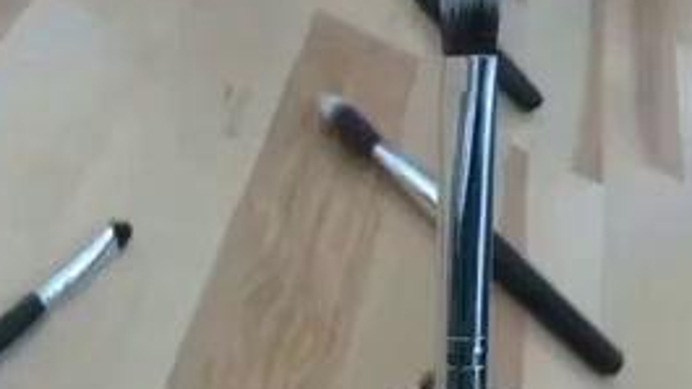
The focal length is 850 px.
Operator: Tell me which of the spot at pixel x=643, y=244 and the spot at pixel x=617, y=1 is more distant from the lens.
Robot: The spot at pixel x=617, y=1
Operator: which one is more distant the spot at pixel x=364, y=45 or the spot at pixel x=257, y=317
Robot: The spot at pixel x=364, y=45
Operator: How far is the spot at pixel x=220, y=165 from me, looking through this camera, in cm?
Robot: Roughly 27.9 cm
